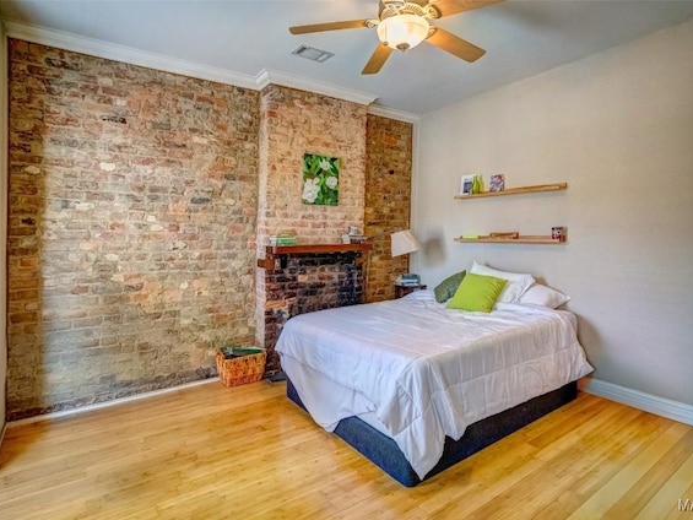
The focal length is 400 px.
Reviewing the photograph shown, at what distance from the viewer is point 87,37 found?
3.08 meters

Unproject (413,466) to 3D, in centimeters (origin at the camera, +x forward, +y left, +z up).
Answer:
(203, -35, -105)

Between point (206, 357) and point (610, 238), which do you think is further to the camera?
point (206, 357)

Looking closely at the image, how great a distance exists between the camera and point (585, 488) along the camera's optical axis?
2047 millimetres

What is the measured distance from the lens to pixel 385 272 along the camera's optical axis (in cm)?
485

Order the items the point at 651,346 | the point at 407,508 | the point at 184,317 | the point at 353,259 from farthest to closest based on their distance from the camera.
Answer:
1. the point at 353,259
2. the point at 184,317
3. the point at 651,346
4. the point at 407,508

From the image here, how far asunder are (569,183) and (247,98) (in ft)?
9.90

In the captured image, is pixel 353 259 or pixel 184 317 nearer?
pixel 184 317

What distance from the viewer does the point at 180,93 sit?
3.52 meters

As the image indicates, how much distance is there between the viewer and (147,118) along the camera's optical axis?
3.39 meters

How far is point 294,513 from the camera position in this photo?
1925 millimetres

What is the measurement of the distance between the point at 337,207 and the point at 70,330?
8.23 feet

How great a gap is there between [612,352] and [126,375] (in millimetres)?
3925

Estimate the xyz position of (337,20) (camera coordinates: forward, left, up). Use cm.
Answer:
(270, 5, 161)

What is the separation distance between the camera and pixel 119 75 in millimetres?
3274

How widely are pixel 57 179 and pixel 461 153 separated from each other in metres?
3.68

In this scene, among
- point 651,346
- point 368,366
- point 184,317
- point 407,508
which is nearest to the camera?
point 407,508

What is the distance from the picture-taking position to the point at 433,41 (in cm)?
230

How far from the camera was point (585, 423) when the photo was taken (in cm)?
276

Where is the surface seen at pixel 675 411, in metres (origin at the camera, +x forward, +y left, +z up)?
(2.77, -2.35, -1.08)

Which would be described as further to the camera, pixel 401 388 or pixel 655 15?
pixel 655 15

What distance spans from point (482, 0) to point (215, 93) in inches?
99.8

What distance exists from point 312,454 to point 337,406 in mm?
313
